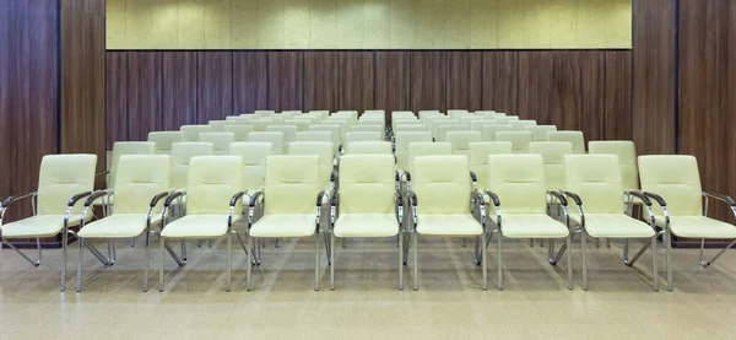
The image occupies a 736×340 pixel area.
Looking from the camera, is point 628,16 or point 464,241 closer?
point 464,241

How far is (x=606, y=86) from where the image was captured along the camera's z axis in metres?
15.1

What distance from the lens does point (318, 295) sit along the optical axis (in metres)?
4.29

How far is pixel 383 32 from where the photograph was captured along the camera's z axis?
15289mm

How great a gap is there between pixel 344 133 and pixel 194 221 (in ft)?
15.9

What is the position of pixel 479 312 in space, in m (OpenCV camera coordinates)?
(0.76, 0.98, 3.92)

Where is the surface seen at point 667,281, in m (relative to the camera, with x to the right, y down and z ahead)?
(2.32, 0.86, 4.41)

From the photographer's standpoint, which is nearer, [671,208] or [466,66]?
[671,208]

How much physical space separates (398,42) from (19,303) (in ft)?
41.0

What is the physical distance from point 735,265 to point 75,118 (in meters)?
6.59

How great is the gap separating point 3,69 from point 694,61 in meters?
7.00

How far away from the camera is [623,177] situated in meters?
6.18

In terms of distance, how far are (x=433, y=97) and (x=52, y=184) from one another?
11.6m

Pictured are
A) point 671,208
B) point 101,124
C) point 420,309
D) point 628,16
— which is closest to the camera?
point 420,309

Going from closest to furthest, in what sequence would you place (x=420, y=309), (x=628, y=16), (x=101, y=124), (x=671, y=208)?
(x=420, y=309), (x=671, y=208), (x=101, y=124), (x=628, y=16)

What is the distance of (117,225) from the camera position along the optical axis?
4527 mm

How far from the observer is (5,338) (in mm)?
3490

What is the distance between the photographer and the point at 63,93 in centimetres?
589

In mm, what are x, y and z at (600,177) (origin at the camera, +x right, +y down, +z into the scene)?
(2052, 65, 5031)

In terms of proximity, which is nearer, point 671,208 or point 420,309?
point 420,309

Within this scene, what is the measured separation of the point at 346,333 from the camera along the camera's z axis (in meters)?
3.56

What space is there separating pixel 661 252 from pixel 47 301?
529 centimetres

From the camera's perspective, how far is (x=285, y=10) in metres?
15.1
